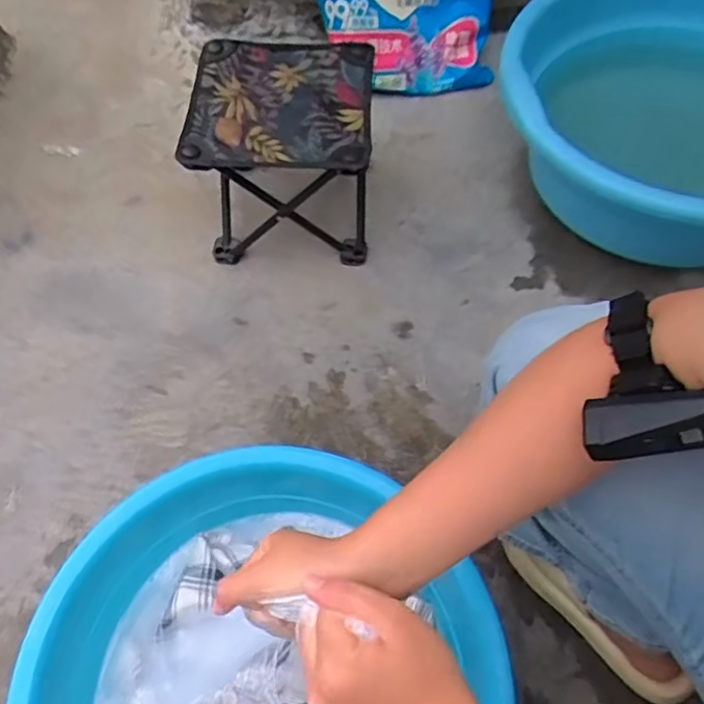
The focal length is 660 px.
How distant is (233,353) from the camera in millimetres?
993

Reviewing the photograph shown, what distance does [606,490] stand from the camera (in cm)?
47.3

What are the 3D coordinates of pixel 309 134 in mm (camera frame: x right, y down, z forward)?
(-59, -303, 916)

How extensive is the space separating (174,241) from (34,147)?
31.9 cm

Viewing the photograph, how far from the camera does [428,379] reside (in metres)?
0.965

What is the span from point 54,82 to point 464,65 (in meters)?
0.774

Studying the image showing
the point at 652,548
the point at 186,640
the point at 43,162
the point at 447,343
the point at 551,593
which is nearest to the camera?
the point at 652,548

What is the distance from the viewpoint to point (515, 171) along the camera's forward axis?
1189 millimetres

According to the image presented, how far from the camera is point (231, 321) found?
3.362ft

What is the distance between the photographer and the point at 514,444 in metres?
0.413

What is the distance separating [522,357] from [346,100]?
2.046 ft

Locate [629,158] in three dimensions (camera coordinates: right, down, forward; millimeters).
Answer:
(616, -429, 1458)

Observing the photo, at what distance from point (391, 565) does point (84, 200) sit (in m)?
0.946

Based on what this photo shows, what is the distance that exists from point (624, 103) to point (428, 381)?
0.816 m

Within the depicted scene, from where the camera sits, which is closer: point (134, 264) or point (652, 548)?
point (652, 548)

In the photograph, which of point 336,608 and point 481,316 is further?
point 481,316

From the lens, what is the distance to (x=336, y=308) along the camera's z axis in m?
1.027

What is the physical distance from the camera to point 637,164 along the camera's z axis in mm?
1475

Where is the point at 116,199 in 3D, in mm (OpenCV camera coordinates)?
(-401, -259, 1120)

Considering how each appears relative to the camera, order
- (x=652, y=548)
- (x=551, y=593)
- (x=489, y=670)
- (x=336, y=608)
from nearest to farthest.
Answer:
1. (x=336, y=608)
2. (x=652, y=548)
3. (x=489, y=670)
4. (x=551, y=593)

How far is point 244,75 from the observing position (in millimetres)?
991

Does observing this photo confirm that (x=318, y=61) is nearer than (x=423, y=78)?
Yes

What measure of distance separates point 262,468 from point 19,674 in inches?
11.65
